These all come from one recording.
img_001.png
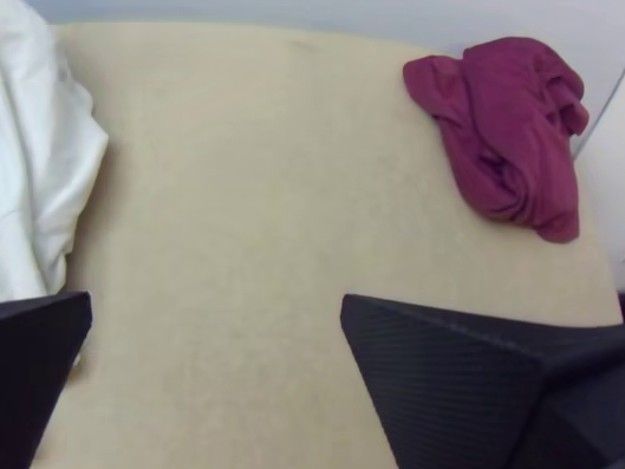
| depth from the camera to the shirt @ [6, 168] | 9.2 in. |
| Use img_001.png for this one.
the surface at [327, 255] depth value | 10.8 in. |
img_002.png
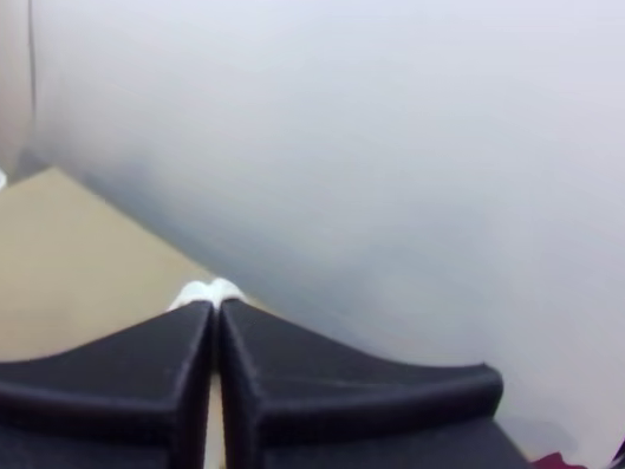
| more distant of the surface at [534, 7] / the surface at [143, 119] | The surface at [143, 119]. |
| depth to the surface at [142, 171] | 32.9 in. |
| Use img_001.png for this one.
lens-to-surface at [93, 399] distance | 7.7 in. |
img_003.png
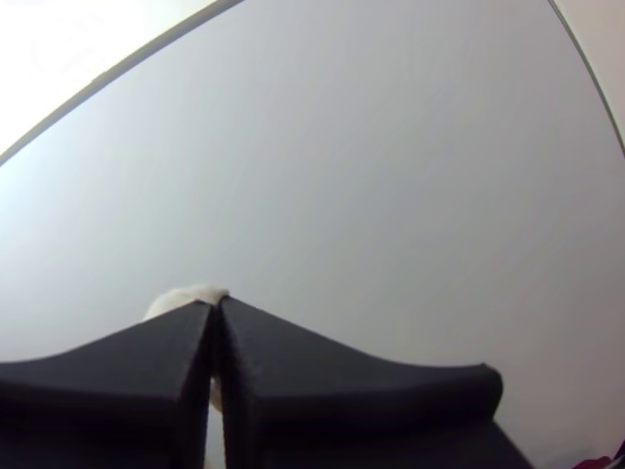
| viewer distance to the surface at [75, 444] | 1.4 in. |
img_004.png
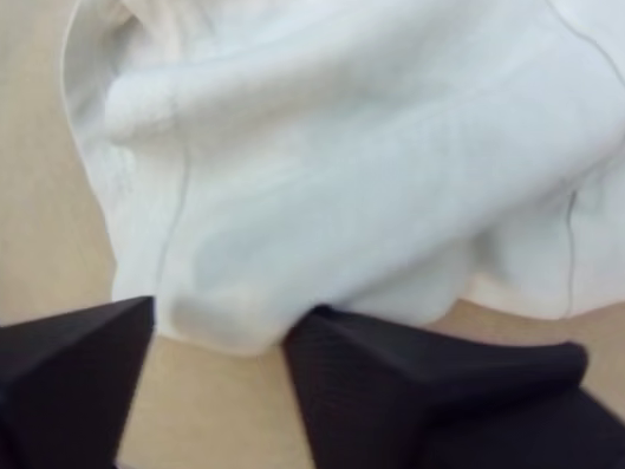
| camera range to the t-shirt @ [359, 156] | 3.7 in. |
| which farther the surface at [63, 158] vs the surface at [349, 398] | The surface at [63, 158]. |
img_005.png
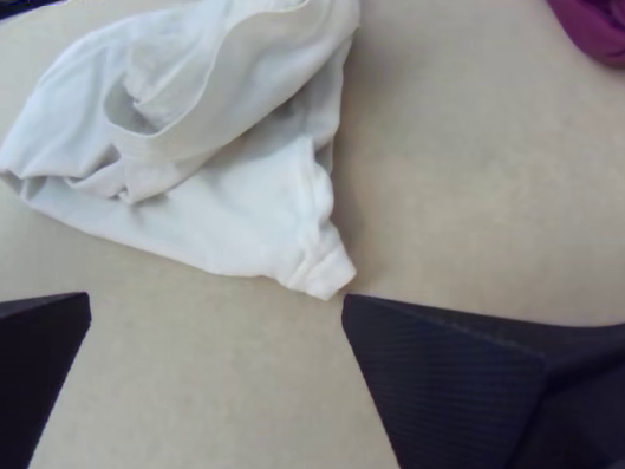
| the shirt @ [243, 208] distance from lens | 8.3 in. |
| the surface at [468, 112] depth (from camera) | 8.7 in. |
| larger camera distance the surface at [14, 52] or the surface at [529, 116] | The surface at [14, 52]. |
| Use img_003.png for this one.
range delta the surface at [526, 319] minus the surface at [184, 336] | 25.7 in. |
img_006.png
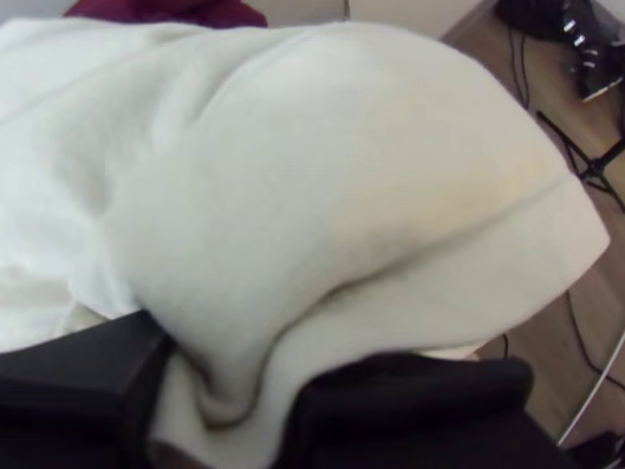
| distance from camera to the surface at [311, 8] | 21.4 in. |
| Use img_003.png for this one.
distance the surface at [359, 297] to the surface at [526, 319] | 13.8 in. |
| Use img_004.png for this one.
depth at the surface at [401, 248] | 3.7 in. |
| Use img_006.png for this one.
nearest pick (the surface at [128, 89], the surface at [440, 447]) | The surface at [440, 447]. |
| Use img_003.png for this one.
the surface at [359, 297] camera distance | 30.6 in. |
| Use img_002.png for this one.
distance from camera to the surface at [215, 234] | 31.9 in. |
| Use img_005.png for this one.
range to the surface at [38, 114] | 9.6 in. |
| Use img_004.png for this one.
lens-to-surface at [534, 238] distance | 3.9 in. |
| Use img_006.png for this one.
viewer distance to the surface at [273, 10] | 19.4 in. |
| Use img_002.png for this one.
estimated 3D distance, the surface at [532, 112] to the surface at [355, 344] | 20.1 in. |
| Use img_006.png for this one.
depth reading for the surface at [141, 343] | 2.5 in. |
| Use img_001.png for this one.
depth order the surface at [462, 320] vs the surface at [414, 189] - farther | The surface at [414, 189]. |
